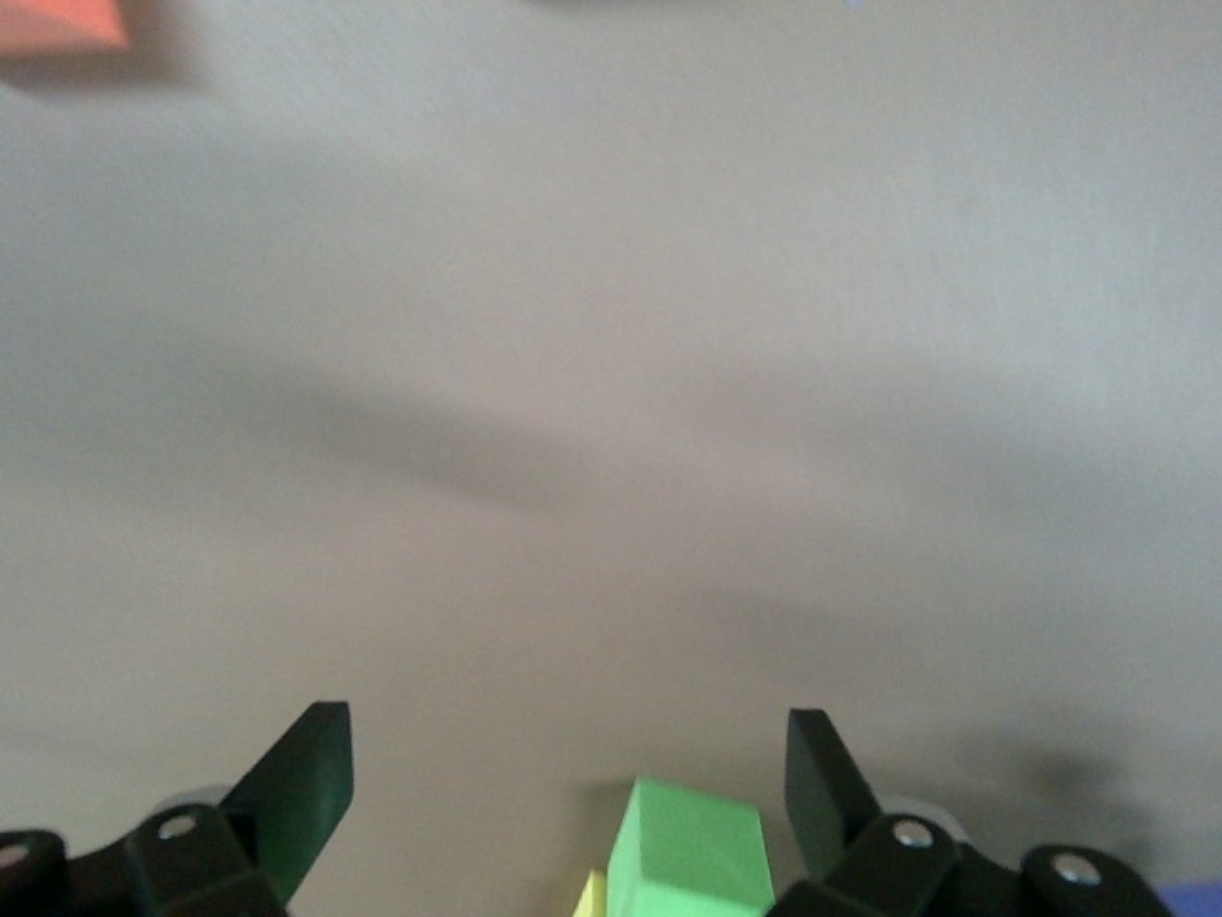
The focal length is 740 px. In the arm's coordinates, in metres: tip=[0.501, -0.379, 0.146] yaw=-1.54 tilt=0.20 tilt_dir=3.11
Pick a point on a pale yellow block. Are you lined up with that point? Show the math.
Pale yellow block: at (596, 889)
Going straight down, the gripper lands at: (596, 511)
Gap right in the picture ≈ -0.006 m
Gap up in the picture ≈ -0.199 m
Picture right, in the arm's axes = (cos(yaw), sin(yaw)) = (cos(-1.54), sin(-1.54)) = (0.031, -1.000)
Picture up, in the arm's axes = (-sin(yaw), cos(yaw)) = (1.000, 0.031)
Move = gap right × picture right + gap up × picture up = -0.006 × (0.031, -1.000) + (-0.199) × (1.000, 0.031) = (-0.199, 0.000) m
New position = tip + move = (0.501, -0.379) + (-0.199, 0.000) = (0.302, -0.379) m
Length of the move = √((-0.199)² + 0.000²) = 0.199 m
Lined up (within 0.02 m)? 0.199 ≥ 0.02, so no
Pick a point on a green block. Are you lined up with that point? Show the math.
Green block: at (690, 858)
Going straight down, the gripper lands at: (596, 511)
Gap right in the picture ≈ 0.037 m
Gap up in the picture ≈ -0.149 m
Picture right, in the arm's axes = (cos(yaw), sin(yaw)) = (cos(-1.54), sin(-1.54)) = (0.031, -1.000)
Picture up, in the arm's axes = (-sin(yaw), cos(yaw)) = (1.000, 0.031)
Move = gap right × picture right + gap up × picture up = 0.037 × (0.031, -1.000) + (-0.149) × (1.000, 0.031) = (-0.148, -0.042) m
New position = tip + move = (0.501, -0.379) + (-0.148, -0.042) = (0.353, -0.421) m
Length of the move = √((-0.148)² + (-0.042)²) = 0.154 m
Lined up (within 0.02 m)? 0.154 ≥ 0.02, so no
